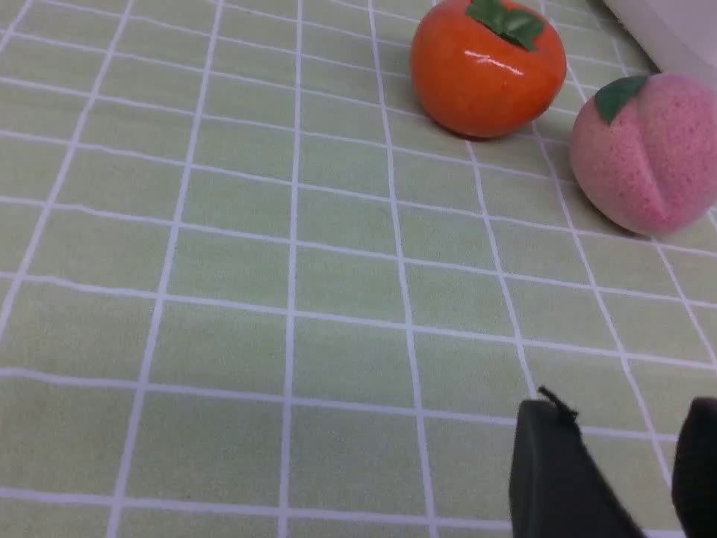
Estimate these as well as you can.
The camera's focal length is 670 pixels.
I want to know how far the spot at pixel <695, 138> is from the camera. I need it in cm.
29.8 centimeters
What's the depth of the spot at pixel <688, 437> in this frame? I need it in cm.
10.8 centimeters
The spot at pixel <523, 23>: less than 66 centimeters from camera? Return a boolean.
True
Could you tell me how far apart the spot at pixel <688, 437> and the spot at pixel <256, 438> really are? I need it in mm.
132 millimeters
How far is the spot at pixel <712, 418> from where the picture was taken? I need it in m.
0.105 meters
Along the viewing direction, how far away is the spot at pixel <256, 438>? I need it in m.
0.207 meters
